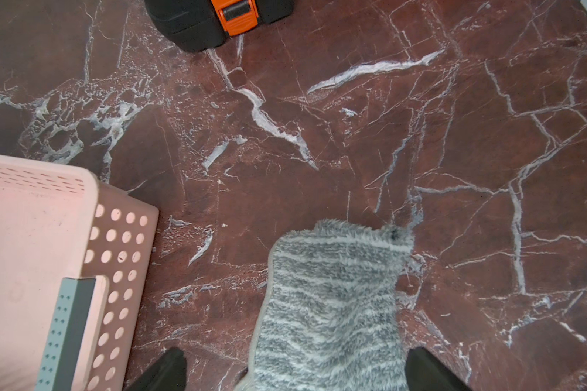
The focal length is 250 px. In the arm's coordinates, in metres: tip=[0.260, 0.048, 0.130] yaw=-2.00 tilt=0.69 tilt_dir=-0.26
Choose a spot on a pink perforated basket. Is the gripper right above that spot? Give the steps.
Pink perforated basket: at (119, 249)
Going straight down, the gripper lands at: (311, 323)
Offset right in the picture ~ -0.145 m
Offset up in the picture ~ 0.046 m
Picture right, in the arm's axes = (cos(yaw), sin(yaw)) = (cos(-2.00), sin(-2.00)) = (-0.416, -0.909)
Picture up, in the arm's axes = (-sin(yaw), cos(yaw)) = (0.909, -0.416)
Move = offset right * picture right + offset up * picture up = -0.145 * (-0.416, -0.909) + 0.046 * (0.909, -0.416) = (0.102, 0.113) m
Target = tip + move = (0.260, 0.048) + (0.102, 0.113) = (0.362, 0.161) m
Distance to move = sqrt(0.102**2 + 0.113**2) = 0.152 m
Lined up (within 0.02 m)? 0.152 >= 0.02, so no
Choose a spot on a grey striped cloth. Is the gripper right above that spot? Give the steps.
Grey striped cloth: at (330, 326)
Going straight down, the gripper lands at: (311, 323)
Offset right in the picture ~ 0.013 m
Offset up in the picture ~ 0.000 m
Picture right, in the arm's axes = (cos(yaw), sin(yaw)) = (cos(-2.00), sin(-2.00)) = (-0.416, -0.909)
Picture up, in the arm's axes = (-sin(yaw), cos(yaw)) = (0.909, -0.416)
Move = offset right * picture right + offset up * picture up = 0.013 * (-0.416, -0.909) + 0.000 * (0.909, -0.416) = (-0.005, -0.012) m
Target = tip + move = (0.260, 0.048) + (-0.005, -0.012) = (0.255, 0.036) m
Distance to move = sqrt((-0.005)**2 + (-0.012)**2) = 0.013 m
Lined up (within 0.02 m)? 0.013 < 0.02, so yes
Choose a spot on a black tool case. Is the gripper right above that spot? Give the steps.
Black tool case: at (196, 23)
Going straight down, the gripper lands at: (311, 323)
Offset right in the picture ~ -0.102 m
Offset up in the picture ~ 0.236 m
Picture right, in the arm's axes = (cos(yaw), sin(yaw)) = (cos(-2.00), sin(-2.00)) = (-0.416, -0.909)
Picture up, in the arm's axes = (-sin(yaw), cos(yaw)) = (0.909, -0.416)
Move = offset right * picture right + offset up * picture up = -0.102 * (-0.416, -0.909) + 0.236 * (0.909, -0.416) = (0.257, -0.005) m
Target = tip + move = (0.260, 0.048) + (0.257, -0.005) = (0.517, 0.043) m
Distance to move = sqrt(0.257**2 + (-0.005)**2) = 0.257 m
Lined up (within 0.02 m)? 0.257 >= 0.02, so no
